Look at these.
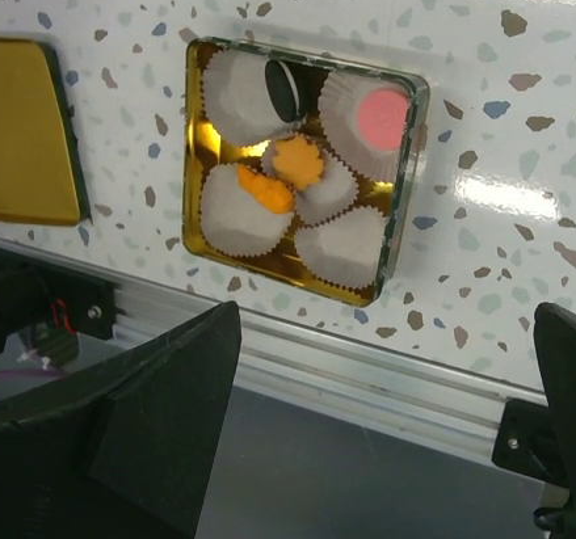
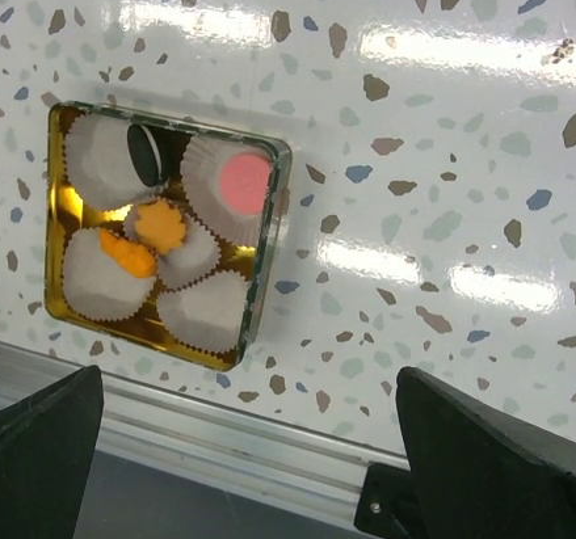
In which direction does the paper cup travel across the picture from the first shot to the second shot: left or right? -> left
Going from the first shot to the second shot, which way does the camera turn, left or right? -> right
